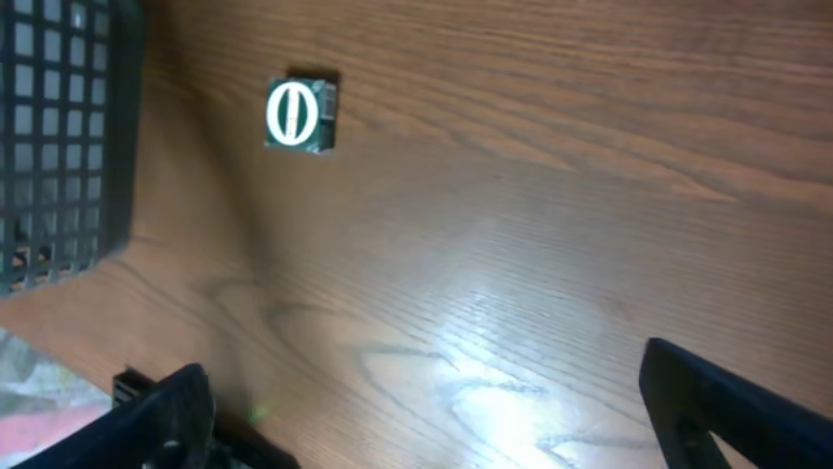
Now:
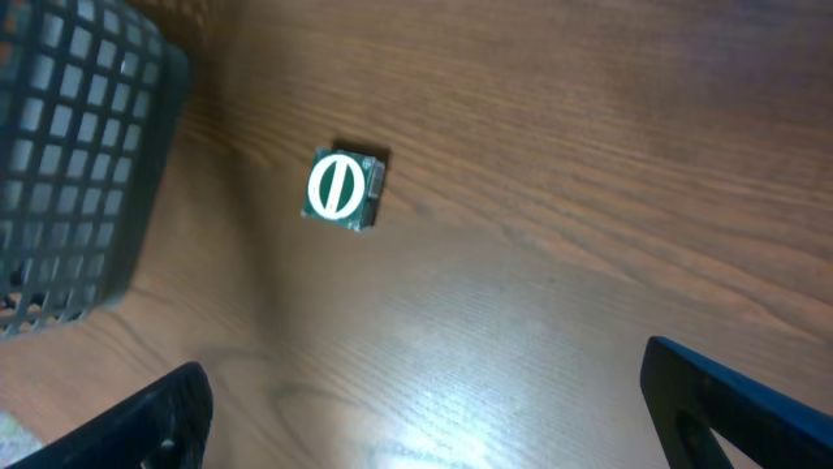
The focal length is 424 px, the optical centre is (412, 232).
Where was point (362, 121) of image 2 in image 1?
[310, 46]
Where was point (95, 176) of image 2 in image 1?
[71, 132]
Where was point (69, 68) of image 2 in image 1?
[19, 26]
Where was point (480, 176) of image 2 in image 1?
[424, 85]
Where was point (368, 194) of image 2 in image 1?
[322, 117]
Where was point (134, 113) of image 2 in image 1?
[95, 67]
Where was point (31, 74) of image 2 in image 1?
out of view
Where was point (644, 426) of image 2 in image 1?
[588, 300]
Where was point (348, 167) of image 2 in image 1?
[299, 93]
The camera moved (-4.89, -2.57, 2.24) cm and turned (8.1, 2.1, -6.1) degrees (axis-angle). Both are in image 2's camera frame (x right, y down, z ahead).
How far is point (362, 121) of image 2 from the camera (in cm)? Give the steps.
Same point in image 1: (310, 46)
Lens distortion: small
Without the rotation = (310, 46) rotated by (-8.1, -2.1, 6.1) degrees = (316, 102)
Disparity in x = 316 - 362 = -46 px
Pixels from centre = 316 - 412 = -96 px
Depth = (focal length × move right - pixels from centre × move ahead) / disparity = (424 × (-4.89) - (-96) × 2.24) / (-46) = (-2073.36 - (-215.04)) / (-46) = -1858.32 / (-46) = 40.4 cm
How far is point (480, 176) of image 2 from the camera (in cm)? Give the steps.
Same point in image 1: (424, 85)
Lens distortion: small
Without the rotation = (424, 85) rotated by (-8.1, -2.1, 6.1) degrees = (420, 151)
Disparity in x = 420 - 480 = -60 px
Pixels from centre = 420 - 412 = 8 px
Depth = (focal length × move right - pixels from centre × move ahead) / disparity = (424 × (-4.89) - 8 × 2.24) / (-60) = (-2073.36 - 17.92) / (-60) = -2091.28 / (-60) = 34.9 cm
